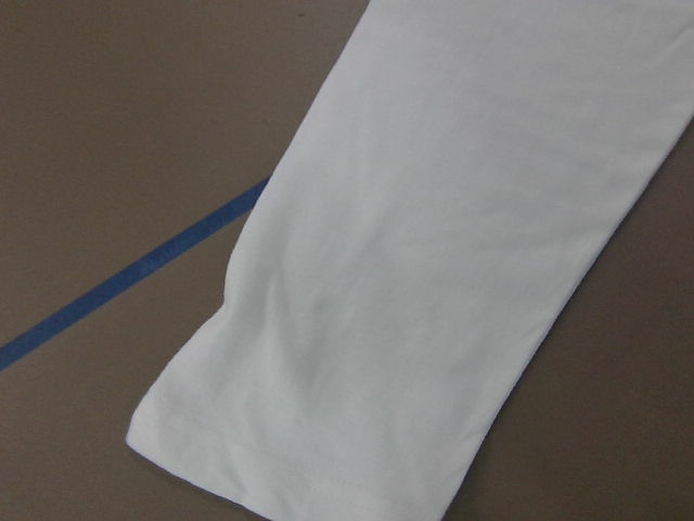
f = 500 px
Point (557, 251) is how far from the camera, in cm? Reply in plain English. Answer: About 22.3 cm from the camera.
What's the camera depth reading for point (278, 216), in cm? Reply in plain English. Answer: The camera is 23.4 cm from point (278, 216).
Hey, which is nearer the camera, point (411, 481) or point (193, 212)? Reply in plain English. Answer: It looks like point (411, 481) is nearer.
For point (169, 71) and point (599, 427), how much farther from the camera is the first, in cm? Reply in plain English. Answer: I'd say 6.4 cm.
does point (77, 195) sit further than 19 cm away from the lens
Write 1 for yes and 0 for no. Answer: 1
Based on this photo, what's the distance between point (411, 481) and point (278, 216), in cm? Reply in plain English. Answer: It comes to 12.6 cm.
